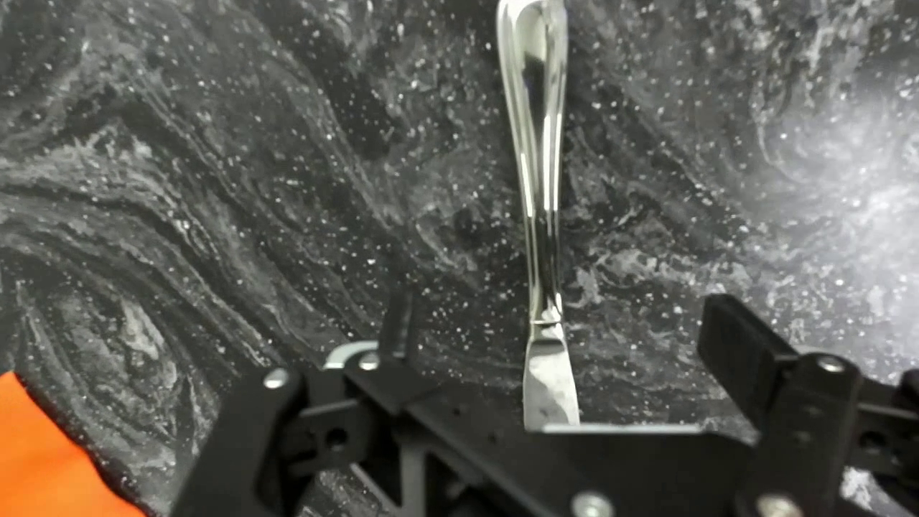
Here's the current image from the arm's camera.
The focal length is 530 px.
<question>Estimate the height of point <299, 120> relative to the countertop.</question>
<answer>Its height is 0 mm.</answer>
